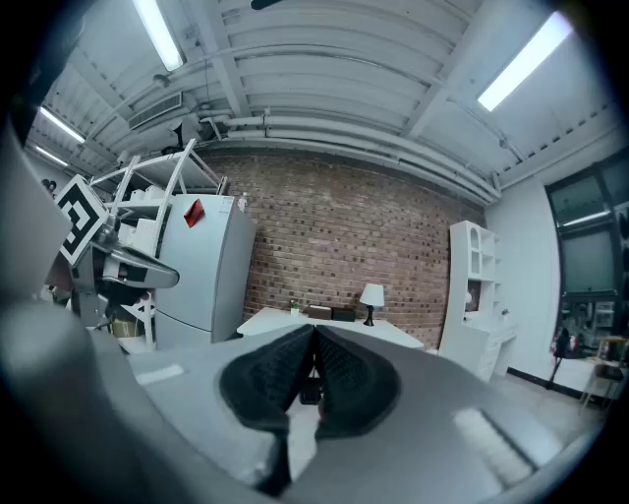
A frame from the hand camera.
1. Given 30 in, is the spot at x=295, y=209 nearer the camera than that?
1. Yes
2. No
2.
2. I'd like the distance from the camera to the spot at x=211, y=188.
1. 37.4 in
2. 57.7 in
2.
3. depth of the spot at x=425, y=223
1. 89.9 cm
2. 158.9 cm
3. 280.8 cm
2.
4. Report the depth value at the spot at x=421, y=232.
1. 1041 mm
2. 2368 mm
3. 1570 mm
3.
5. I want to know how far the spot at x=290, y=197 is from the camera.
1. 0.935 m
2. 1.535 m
2.
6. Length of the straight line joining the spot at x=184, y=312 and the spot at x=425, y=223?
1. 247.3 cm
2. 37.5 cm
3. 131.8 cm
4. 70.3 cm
1.
